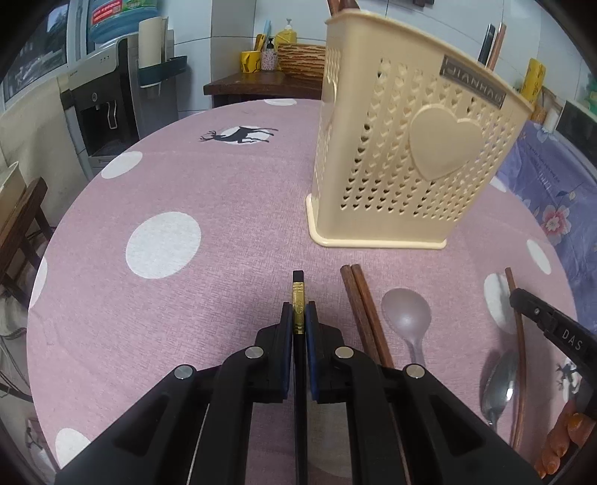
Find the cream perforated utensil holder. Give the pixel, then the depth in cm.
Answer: (407, 149), 11.0cm
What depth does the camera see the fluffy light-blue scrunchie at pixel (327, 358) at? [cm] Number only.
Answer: not in frame
